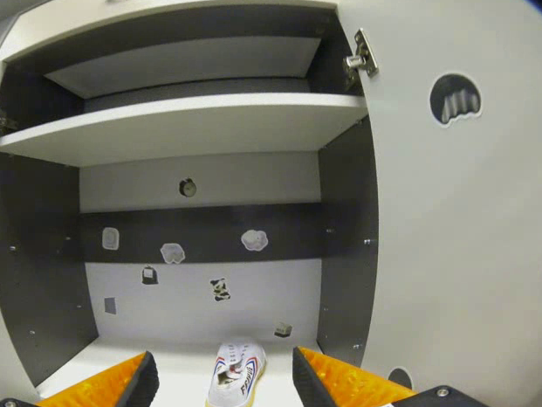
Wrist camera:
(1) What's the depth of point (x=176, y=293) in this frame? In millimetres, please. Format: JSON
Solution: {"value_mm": 476}
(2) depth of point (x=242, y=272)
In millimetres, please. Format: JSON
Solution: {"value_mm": 492}
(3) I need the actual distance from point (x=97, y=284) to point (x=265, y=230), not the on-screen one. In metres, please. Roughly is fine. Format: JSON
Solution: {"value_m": 0.36}
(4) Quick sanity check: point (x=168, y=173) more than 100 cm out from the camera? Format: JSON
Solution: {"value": false}
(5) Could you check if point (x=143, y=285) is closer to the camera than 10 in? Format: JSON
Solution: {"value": false}
